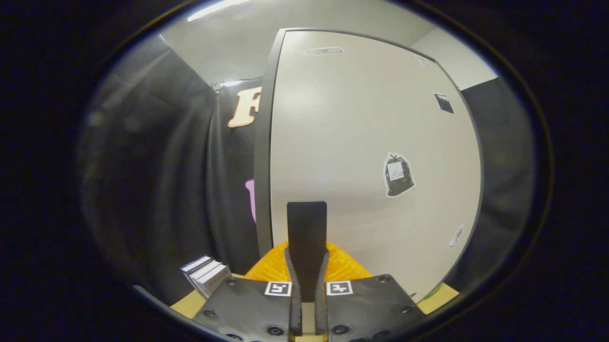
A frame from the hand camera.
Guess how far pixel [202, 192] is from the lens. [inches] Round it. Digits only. 24
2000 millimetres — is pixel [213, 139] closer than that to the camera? yes
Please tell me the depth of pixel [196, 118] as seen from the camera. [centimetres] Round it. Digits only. 61
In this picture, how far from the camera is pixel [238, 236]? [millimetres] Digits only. 603
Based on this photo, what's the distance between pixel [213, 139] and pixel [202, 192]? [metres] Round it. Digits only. 0.31
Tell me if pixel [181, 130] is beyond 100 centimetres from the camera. no
